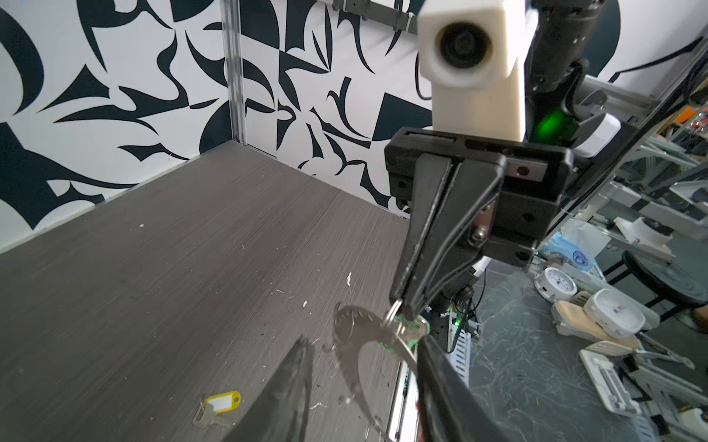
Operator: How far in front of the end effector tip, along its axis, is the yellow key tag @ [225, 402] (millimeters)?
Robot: Roughly 145 mm
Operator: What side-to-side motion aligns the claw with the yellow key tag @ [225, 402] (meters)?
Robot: Left: 0.198 m
